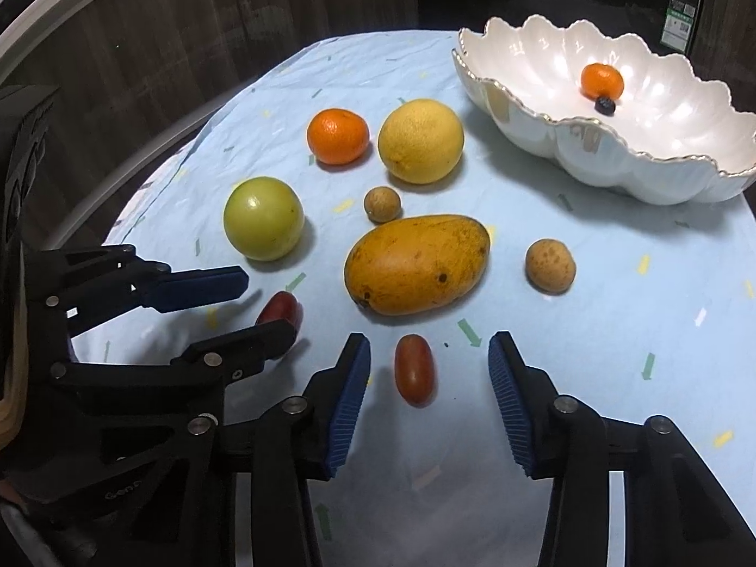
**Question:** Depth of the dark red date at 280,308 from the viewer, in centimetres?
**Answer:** 15.1 centimetres.

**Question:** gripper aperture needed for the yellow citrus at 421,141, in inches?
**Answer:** 2.2 inches.

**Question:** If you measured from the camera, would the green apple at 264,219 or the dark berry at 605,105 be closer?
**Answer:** The green apple.

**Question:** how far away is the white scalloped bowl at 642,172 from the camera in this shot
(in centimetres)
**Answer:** 15.3 centimetres.

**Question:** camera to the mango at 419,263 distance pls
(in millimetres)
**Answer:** 143 millimetres.

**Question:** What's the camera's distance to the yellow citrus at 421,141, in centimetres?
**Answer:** 18.9 centimetres.

